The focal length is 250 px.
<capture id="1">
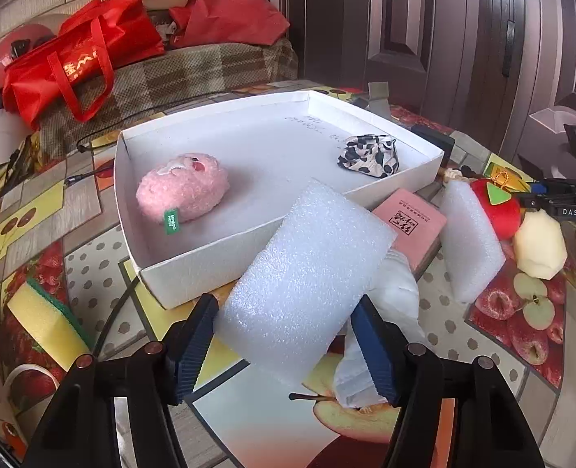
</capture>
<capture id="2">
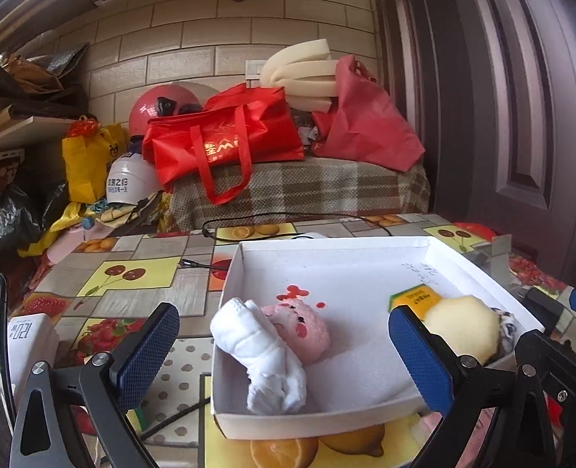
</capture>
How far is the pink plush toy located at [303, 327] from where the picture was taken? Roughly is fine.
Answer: 18 cm
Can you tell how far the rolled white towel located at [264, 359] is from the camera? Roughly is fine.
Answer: 14 cm
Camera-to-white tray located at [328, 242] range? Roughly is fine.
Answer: 34 cm
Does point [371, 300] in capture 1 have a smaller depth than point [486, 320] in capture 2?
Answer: yes
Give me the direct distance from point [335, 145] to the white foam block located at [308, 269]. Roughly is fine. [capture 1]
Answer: 23 cm
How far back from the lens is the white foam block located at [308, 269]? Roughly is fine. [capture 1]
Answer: 11 cm
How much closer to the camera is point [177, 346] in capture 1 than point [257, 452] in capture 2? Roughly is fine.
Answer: 4 cm
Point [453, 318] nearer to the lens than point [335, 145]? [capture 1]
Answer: yes
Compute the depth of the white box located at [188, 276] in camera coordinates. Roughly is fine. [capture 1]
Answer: 13 cm
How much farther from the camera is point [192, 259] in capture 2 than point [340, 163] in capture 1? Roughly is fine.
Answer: 13 cm
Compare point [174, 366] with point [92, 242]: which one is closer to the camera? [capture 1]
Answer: point [174, 366]
